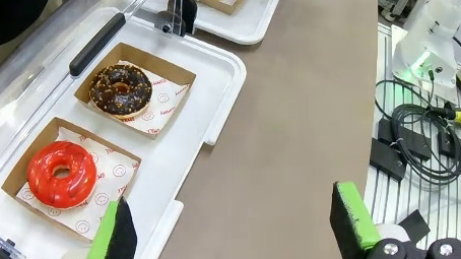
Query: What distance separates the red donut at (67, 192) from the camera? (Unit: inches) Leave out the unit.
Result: 17
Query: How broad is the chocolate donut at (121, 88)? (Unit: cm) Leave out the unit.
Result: 9
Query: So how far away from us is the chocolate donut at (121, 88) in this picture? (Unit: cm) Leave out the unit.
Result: 54
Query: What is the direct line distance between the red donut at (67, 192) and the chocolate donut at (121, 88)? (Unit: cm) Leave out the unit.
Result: 18
